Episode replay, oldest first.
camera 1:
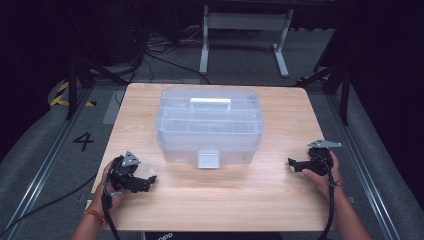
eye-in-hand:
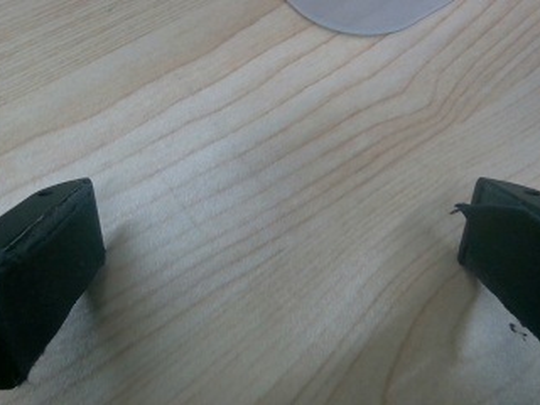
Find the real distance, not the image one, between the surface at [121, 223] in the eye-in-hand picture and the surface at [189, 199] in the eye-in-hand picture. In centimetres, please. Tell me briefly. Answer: Straight line: 2.0 cm.
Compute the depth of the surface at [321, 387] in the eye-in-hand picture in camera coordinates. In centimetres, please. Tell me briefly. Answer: Depth: 8.7 cm.
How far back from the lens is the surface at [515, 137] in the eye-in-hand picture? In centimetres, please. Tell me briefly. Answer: About 11.5 cm.
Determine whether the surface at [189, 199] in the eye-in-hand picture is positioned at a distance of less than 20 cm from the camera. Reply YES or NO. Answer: YES
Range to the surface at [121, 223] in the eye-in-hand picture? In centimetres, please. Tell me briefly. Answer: 10.0 cm or so.
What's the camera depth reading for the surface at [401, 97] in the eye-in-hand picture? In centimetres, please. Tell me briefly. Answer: The camera is 11.9 cm from the surface at [401, 97] in the eye-in-hand picture.
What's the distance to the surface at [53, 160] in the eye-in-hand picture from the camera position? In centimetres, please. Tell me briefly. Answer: About 10.6 cm.
